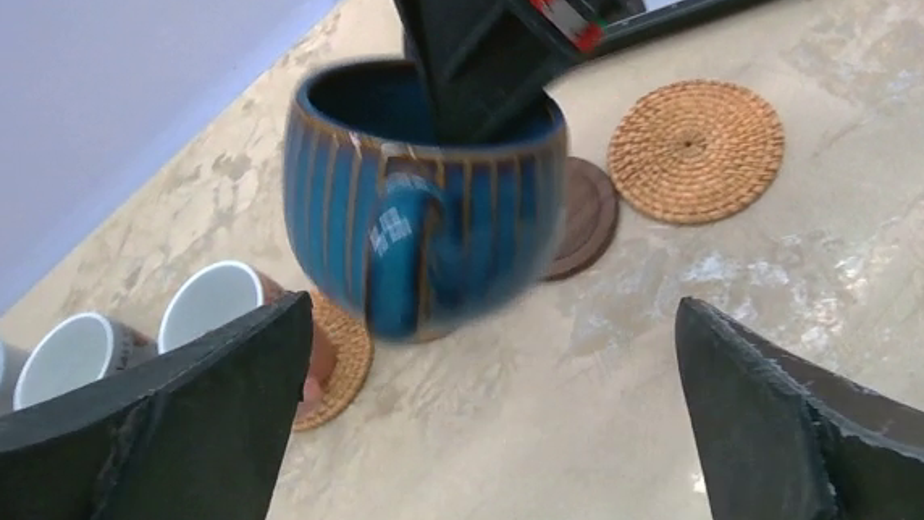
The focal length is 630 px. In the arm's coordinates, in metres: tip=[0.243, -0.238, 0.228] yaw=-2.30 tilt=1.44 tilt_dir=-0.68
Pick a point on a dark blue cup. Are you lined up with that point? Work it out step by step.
Dark blue cup: pixel (422, 233)
Going straight down, the gripper lands at: (662, 473)
Offset right in the image ≈ -0.013 m
Offset up in the image ≈ 0.016 m
Image right, in the arm's axes = (cos(yaw), sin(yaw)) = (cos(-2.30), sin(-2.30)) = (-0.666, -0.746)
Image up, in the arm's axes = (-sin(yaw), cos(yaw)) = (0.746, -0.666)
Move = offset right × image right + offset up × image up = -0.013 × (-0.666, -0.746) + 0.016 × (0.746, -0.666) = (0.021, -0.001) m
Target = tip + move = (0.243, -0.238) + (0.021, -0.001) = (0.264, -0.239) m
Distance to move = √(0.021² + (-0.001)²) = 0.021 m
Lined up (within 0.02 m)? 0.021 ≥ 0.02, so no
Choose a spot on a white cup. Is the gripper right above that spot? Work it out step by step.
White cup: pixel (223, 291)
Going straight down, the gripper lands at: (662, 473)
Offset right in the image ≈ -0.230 m
Offset up in the image ≈ 0.101 m
Image right, in the arm's axes = (cos(yaw), sin(yaw)) = (cos(-2.30), sin(-2.30)) = (-0.666, -0.746)
Image up, in the arm's axes = (-sin(yaw), cos(yaw)) = (0.746, -0.666)
Move = offset right × image right + offset up × image up = -0.230 × (-0.666, -0.746) + 0.101 × (0.746, -0.666) = (0.229, 0.104) m
Target = tip + move = (0.243, -0.238) + (0.229, 0.104) = (0.472, -0.134) m
Distance to move = √(0.229² + 0.104²) = 0.252 m
Lined up (within 0.02 m)? 0.252 ≥ 0.02, so no
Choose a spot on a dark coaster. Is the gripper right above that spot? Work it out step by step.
Dark coaster: pixel (590, 230)
Going straight down, the gripper lands at: (662, 473)
Offset right in the image ≈ -0.025 m
Offset up in the image ≈ 0.141 m
Image right, in the arm's axes = (cos(yaw), sin(yaw)) = (cos(-2.30), sin(-2.30)) = (-0.666, -0.746)
Image up, in the arm's axes = (-sin(yaw), cos(yaw)) = (0.746, -0.666)
Move = offset right × image right + offset up × image up = -0.025 × (-0.666, -0.746) + 0.141 × (0.746, -0.666) = (0.122, -0.075) m
Target = tip + move = (0.243, -0.238) + (0.122, -0.075) = (0.365, -0.313) m
Distance to move = √(0.122² + (-0.075)²) = 0.143 m
Lined up (within 0.02 m)? 0.143 ≥ 0.02, so no
